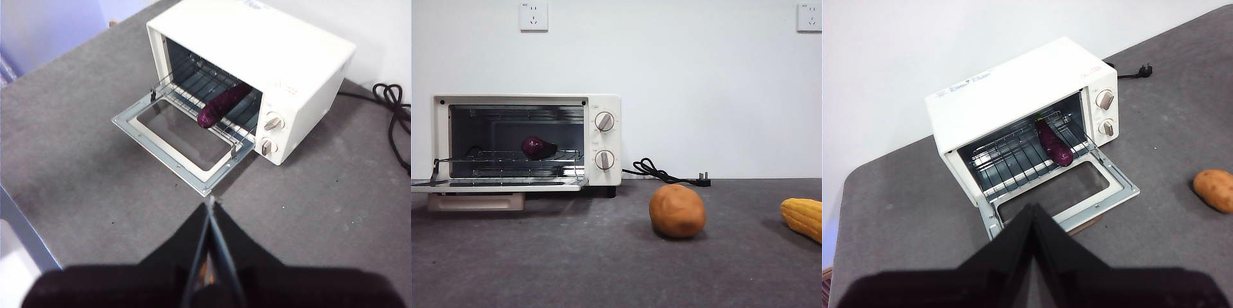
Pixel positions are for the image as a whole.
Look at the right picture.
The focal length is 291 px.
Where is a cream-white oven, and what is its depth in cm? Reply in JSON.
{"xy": [1015, 83], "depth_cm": 59.9}
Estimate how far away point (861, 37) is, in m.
0.68
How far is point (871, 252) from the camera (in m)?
0.65
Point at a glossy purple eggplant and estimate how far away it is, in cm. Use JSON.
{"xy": [1053, 143], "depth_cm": 58.3}
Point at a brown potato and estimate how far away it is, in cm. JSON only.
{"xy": [1214, 190], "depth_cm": 50.3}
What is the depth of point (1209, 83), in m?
0.76
